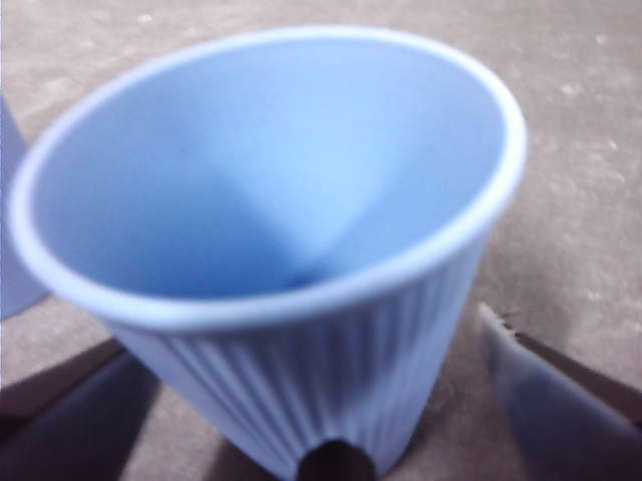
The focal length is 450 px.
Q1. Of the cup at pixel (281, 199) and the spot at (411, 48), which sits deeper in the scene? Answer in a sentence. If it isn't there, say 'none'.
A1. The cup at pixel (281, 199) is deeper.

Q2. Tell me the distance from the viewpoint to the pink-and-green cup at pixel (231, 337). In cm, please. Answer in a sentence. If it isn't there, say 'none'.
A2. none

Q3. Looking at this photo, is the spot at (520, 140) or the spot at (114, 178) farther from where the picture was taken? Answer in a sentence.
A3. My answer is the spot at (114, 178).

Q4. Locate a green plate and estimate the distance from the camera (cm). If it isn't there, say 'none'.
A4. none

